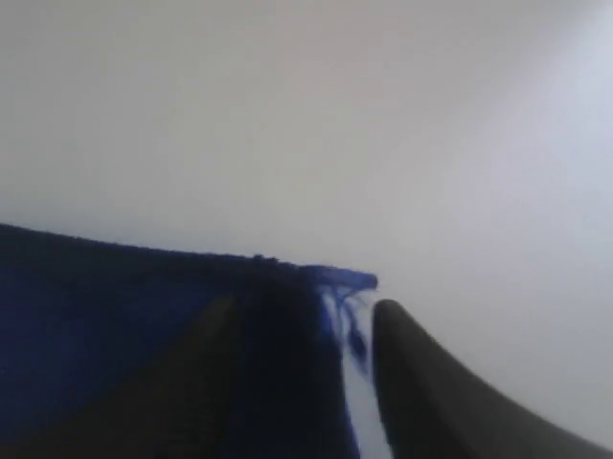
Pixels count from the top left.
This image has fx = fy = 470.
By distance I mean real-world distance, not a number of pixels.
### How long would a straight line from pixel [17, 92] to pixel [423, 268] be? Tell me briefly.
162 millimetres or so.

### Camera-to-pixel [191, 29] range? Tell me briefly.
199 millimetres or so.

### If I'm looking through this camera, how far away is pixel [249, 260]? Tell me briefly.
Close to 157 millimetres.

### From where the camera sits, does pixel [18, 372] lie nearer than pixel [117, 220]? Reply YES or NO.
YES

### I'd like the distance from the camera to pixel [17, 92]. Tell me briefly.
Roughly 174 millimetres.

